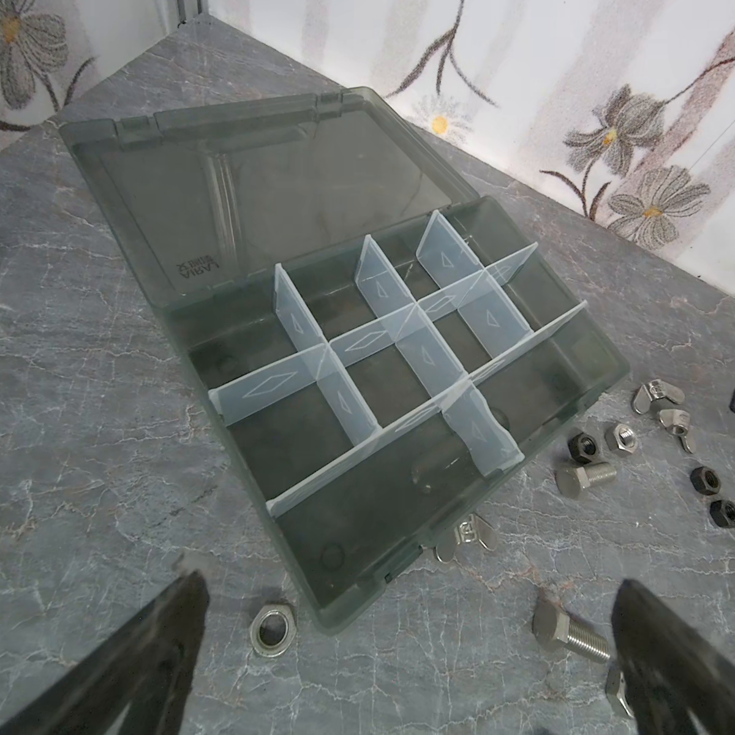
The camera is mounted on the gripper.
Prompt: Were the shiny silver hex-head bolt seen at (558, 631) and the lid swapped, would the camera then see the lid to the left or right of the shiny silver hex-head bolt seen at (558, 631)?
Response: right

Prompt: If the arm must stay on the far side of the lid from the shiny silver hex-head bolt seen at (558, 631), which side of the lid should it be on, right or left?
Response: left

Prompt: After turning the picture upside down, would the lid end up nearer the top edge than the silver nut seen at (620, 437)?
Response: no

